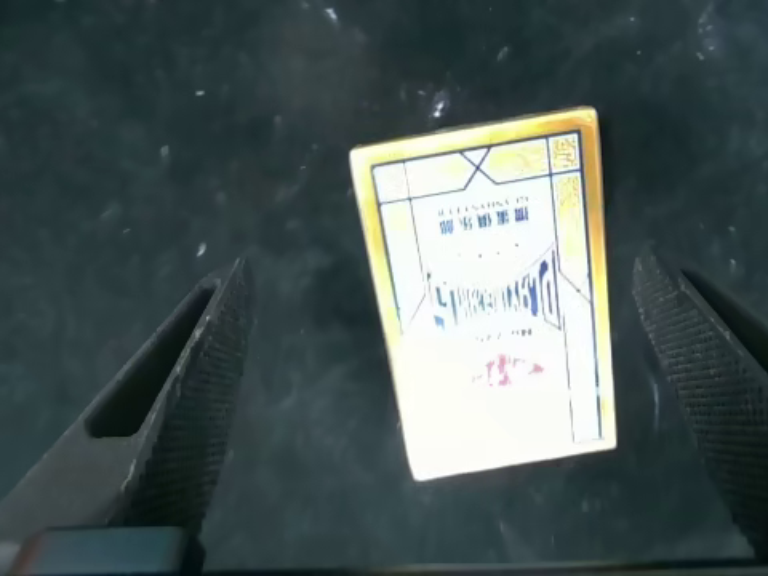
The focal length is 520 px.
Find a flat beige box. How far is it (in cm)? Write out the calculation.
Position in the image: (496, 288)
Opposite edges: (471, 127), (527, 463)
Apparent span = √((527 − 471)² + (463 − 127)²) = 341 px
Physical span ≈ 9.7 cm
Depth = focal length × physical span ÷ apparent span = 520 × 9.7 ÷ 341 = 14.8 cm
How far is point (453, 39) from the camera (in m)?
0.138
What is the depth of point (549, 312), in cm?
14.1
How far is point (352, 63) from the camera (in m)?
0.139
